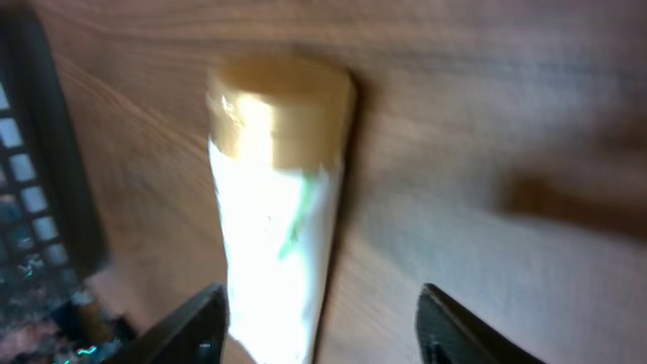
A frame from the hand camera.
The spot at (320, 20) sits thirteen centimetres from the camera.
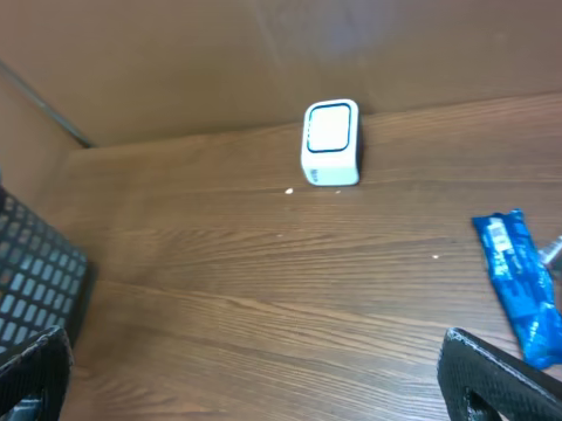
The spot at (225, 302) sits sixty-one centimetres from the camera.
